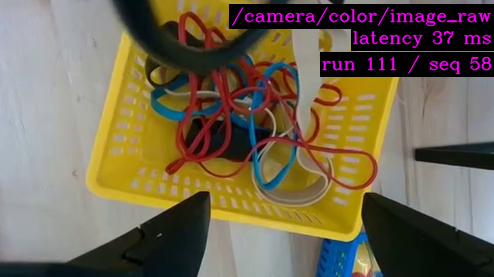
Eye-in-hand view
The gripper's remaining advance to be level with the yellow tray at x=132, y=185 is 4.4 cm.
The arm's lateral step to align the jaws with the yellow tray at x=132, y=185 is 7.8 cm to the left.
